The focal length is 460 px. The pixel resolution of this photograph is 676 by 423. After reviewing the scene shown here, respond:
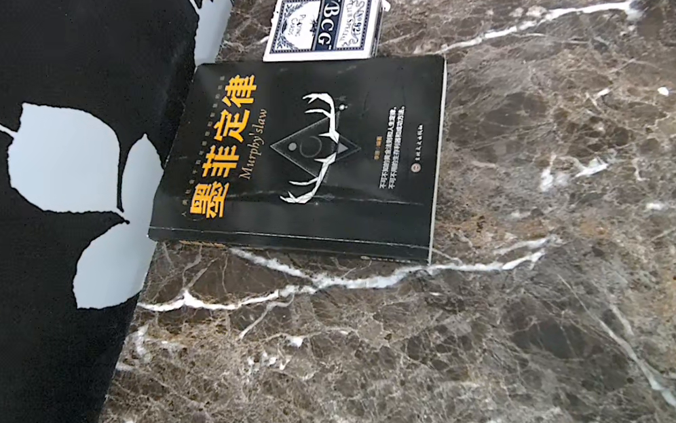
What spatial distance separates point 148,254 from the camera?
1.294 ft

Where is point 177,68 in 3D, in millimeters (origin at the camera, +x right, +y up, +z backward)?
(-148, 124, -432)

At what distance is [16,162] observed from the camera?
29.4cm

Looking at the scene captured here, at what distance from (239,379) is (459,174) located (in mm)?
194

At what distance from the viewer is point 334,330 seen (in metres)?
0.293

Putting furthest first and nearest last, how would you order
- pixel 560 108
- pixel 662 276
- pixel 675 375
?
pixel 560 108 → pixel 662 276 → pixel 675 375

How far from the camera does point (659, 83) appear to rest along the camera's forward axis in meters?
0.301

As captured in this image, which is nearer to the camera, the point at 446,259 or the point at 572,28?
the point at 446,259

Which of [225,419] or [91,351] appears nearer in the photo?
[225,419]

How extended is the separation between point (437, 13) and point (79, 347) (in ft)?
1.200

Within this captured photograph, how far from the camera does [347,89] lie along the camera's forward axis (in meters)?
0.346

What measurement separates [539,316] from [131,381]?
0.270 m

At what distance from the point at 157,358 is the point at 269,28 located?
0.901 feet

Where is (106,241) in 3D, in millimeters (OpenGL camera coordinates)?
(-178, -22, -361)

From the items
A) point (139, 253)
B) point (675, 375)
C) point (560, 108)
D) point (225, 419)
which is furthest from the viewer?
point (139, 253)

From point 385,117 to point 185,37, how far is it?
0.752 feet

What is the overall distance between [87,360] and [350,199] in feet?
0.740

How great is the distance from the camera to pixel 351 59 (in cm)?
35.7

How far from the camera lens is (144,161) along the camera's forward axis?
0.395 meters

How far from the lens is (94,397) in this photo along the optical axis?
34.6 centimetres

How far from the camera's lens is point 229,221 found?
327 millimetres

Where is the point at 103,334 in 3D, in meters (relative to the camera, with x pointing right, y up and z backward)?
(-0.178, -0.088, -0.356)

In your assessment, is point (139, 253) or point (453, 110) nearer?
point (453, 110)
